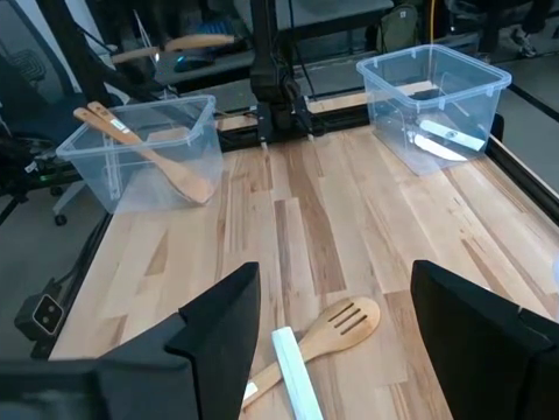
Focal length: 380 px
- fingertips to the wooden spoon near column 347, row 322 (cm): 37.2
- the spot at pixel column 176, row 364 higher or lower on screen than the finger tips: lower
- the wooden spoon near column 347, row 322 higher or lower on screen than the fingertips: lower
